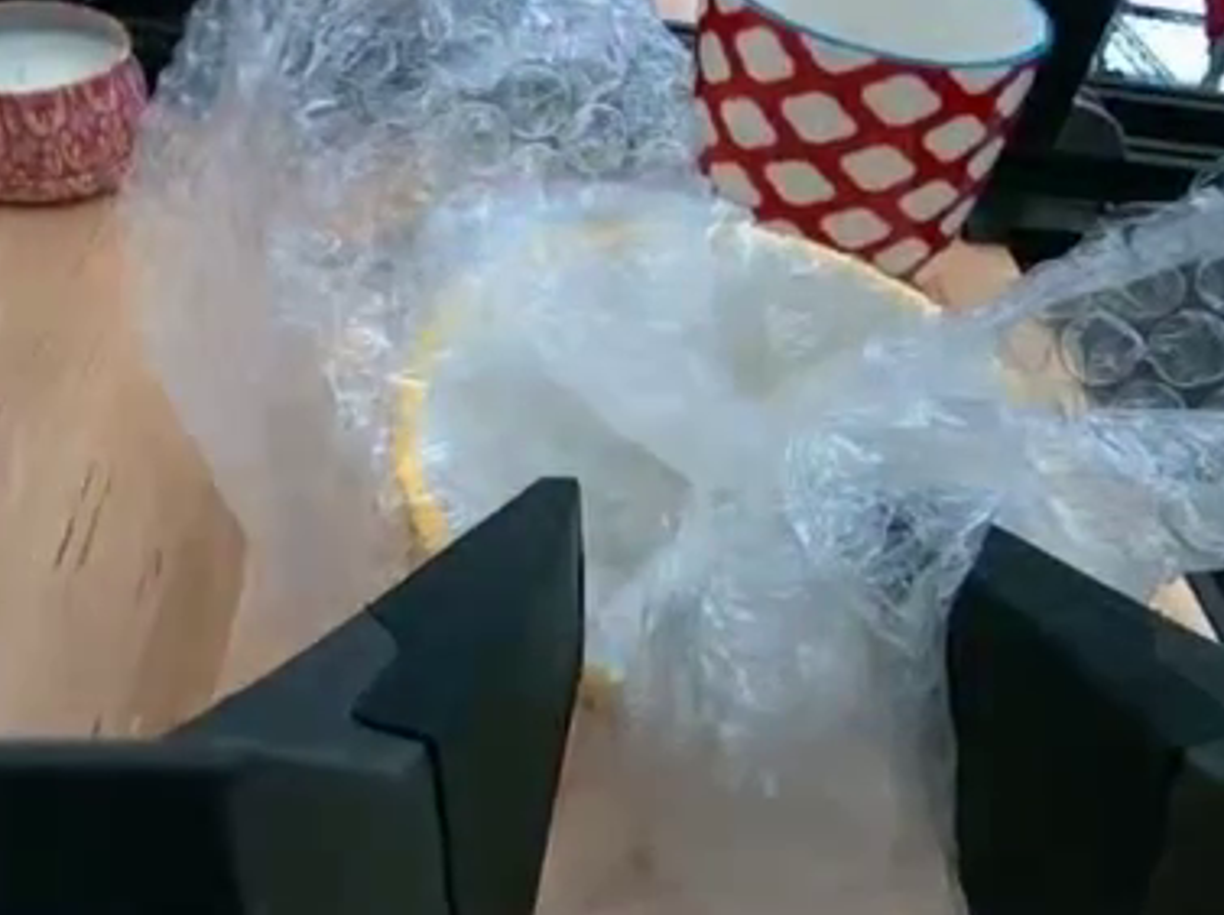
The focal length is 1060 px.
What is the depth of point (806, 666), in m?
0.092
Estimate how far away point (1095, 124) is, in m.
0.393
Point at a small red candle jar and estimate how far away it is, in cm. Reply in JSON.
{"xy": [27, 95], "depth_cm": 27.7}
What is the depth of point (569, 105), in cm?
15.6
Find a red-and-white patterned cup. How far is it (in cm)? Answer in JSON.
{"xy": [868, 85], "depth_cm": 23.1}
